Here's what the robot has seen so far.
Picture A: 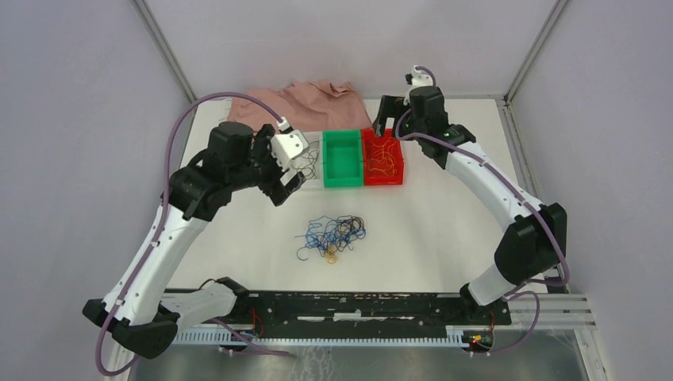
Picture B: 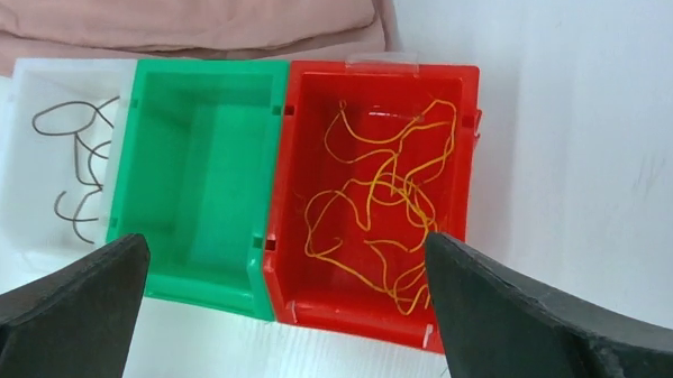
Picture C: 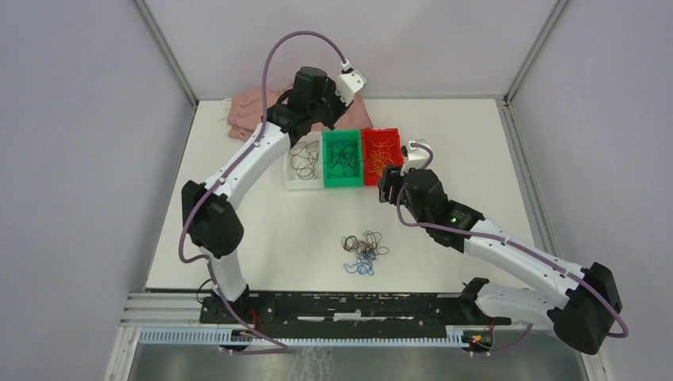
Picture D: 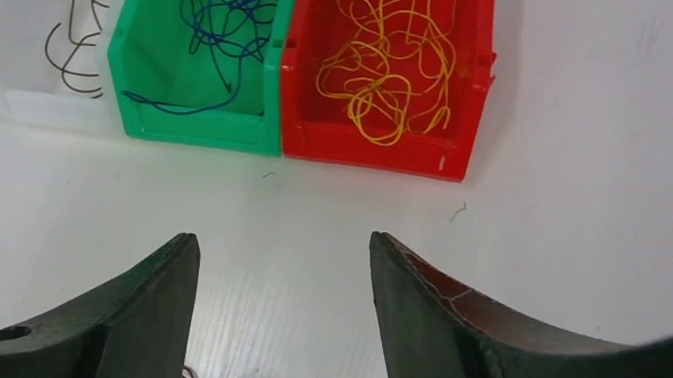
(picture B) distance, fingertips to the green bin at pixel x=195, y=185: 28.0 centimeters
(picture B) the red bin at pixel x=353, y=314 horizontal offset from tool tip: right 4.5 centimeters
